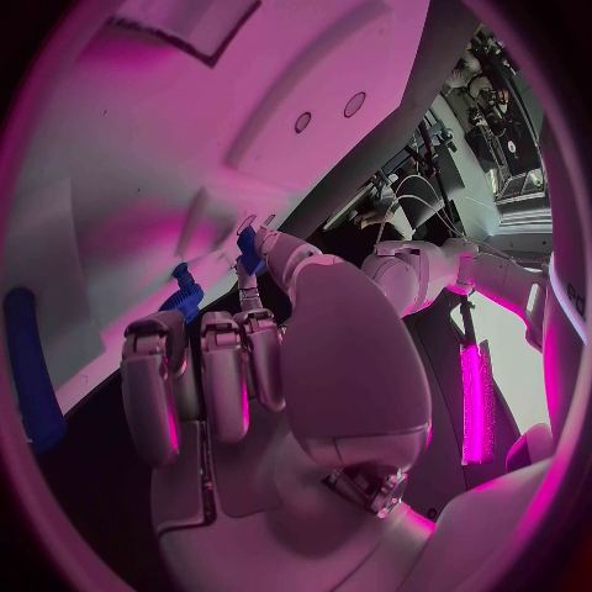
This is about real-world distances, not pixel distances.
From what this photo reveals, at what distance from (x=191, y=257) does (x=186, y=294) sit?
0.029m

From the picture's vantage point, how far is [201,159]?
0.205ft

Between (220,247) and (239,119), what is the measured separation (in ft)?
0.304

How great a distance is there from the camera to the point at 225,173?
8.1 centimetres

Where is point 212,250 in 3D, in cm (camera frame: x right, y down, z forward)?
(-6.7, -3.1, 13.1)

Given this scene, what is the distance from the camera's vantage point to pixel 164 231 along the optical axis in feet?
0.256

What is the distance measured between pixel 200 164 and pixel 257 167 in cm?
3.5

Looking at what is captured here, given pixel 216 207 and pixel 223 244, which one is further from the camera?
pixel 223 244

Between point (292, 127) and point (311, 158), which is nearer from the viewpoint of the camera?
point (292, 127)

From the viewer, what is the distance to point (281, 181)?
0.124 meters

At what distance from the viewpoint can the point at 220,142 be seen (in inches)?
2.45

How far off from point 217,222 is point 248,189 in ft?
0.093

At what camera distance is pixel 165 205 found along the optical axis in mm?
66

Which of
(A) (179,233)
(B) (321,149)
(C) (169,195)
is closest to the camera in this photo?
(C) (169,195)

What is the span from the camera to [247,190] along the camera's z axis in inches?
4.13

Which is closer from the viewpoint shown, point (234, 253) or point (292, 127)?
point (292, 127)

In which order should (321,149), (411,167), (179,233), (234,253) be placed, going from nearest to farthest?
1. (179,233)
2. (321,149)
3. (234,253)
4. (411,167)

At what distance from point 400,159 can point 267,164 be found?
128.6cm

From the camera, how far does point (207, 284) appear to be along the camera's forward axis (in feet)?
0.679

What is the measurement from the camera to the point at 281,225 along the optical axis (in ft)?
0.838

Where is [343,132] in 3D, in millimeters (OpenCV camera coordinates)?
(46, -115, 115)

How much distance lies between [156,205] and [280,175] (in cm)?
8.8

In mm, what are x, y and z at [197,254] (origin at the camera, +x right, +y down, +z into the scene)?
(-72, -25, 115)
